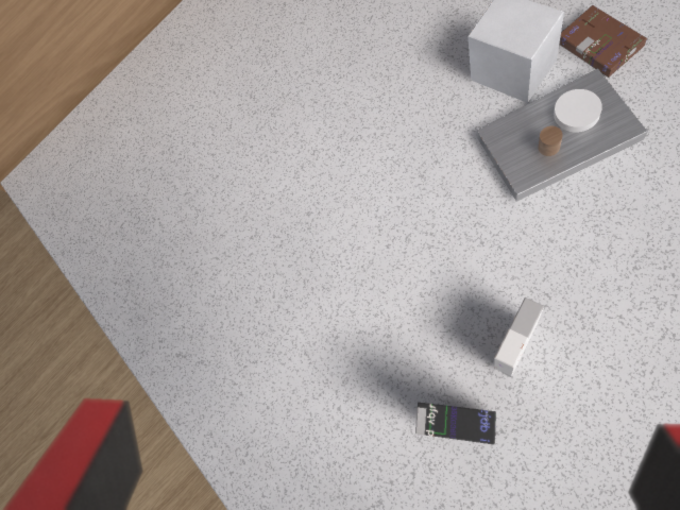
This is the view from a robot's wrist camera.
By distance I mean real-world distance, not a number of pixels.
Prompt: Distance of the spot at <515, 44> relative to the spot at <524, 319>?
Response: approx. 247 millimeters

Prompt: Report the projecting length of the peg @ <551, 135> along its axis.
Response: approx. 21 millimeters

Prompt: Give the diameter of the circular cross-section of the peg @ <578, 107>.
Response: approx. 39 millimeters

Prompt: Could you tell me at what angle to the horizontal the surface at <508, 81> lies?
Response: approx. 90 deg

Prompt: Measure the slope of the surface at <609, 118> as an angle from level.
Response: approx. 0 deg

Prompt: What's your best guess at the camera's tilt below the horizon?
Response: approx. 66 deg

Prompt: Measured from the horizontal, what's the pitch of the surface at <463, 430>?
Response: approx. 0 deg

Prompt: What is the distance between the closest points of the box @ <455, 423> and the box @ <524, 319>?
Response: approx. 34 millimeters

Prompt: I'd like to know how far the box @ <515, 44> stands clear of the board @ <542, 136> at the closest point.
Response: approx. 9 millimeters

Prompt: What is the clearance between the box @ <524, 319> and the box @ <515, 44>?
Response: approx. 213 millimeters

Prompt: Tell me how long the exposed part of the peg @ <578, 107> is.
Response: approx. 9 millimeters

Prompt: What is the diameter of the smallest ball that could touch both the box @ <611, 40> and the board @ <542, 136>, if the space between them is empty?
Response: approx. 7 millimeters

